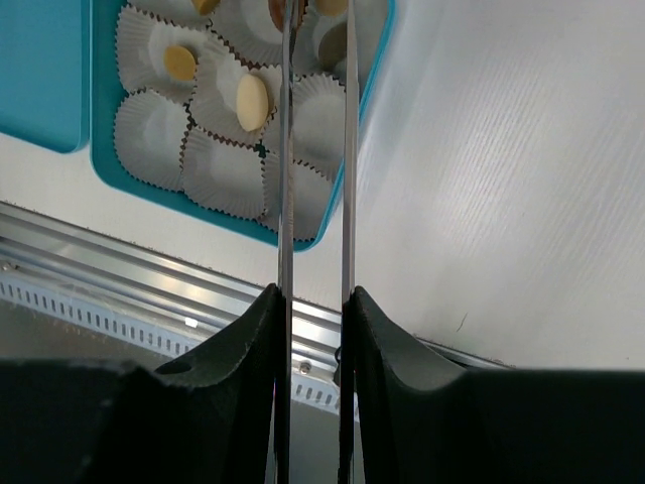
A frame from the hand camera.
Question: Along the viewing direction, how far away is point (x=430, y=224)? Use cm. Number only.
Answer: 32.2

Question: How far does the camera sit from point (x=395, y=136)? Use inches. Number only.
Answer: 11.7

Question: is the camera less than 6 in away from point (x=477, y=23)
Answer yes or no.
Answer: No.

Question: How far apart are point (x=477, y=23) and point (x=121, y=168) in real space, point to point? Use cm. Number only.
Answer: 28.6

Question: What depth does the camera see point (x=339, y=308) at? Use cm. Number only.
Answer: 37.4

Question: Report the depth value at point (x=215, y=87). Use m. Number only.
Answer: 0.282

